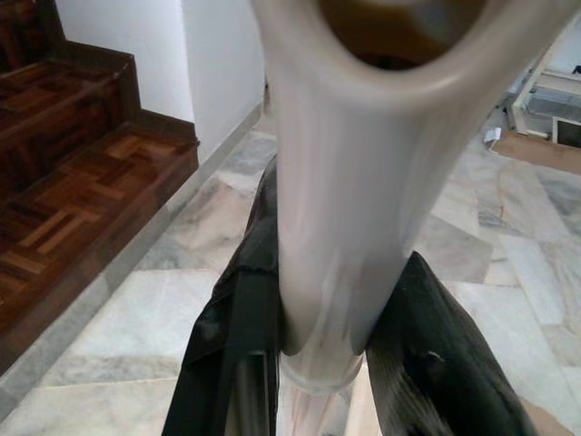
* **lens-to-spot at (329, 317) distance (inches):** 3
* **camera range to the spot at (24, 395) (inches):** 30
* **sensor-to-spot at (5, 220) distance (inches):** 34
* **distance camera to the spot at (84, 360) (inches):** 33
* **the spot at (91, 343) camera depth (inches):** 34
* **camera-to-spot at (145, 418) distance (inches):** 30
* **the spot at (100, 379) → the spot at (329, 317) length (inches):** 36
